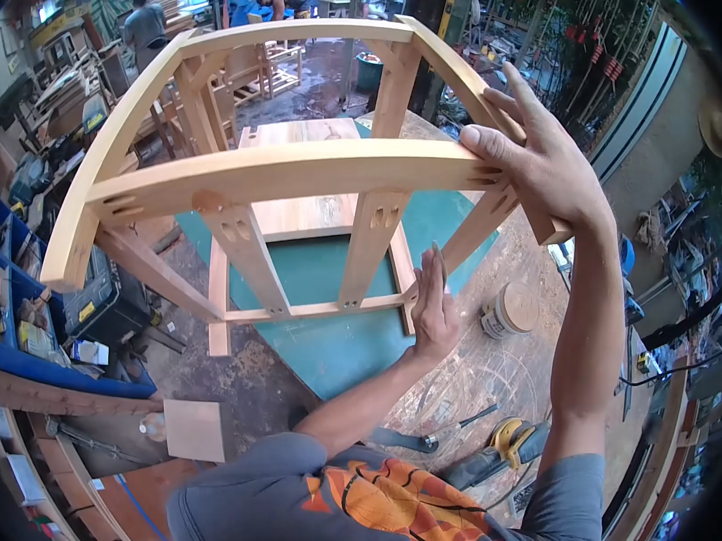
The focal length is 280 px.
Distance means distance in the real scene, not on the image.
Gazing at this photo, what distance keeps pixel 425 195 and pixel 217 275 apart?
1.749ft

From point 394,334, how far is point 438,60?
52.2cm

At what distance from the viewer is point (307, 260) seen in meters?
0.592

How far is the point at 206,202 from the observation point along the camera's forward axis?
180 millimetres

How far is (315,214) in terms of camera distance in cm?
58.2

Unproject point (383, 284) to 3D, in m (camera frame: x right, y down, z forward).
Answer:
(0.051, 0.032, 0.632)

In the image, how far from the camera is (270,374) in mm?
1294

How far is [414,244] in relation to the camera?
0.704 metres

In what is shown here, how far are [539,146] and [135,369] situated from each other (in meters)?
1.755

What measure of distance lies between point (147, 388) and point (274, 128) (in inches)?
55.44

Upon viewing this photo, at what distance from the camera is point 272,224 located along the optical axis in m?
0.551

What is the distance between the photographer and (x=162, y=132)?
66.18 inches

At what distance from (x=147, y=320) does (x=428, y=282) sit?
3.843 ft

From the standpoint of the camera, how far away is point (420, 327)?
0.392 meters

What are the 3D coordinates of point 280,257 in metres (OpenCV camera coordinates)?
(-0.172, -0.028, 0.577)

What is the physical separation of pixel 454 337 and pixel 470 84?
33.9 centimetres

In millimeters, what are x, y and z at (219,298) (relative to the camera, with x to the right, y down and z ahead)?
(-291, 59, 521)

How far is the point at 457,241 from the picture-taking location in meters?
0.350
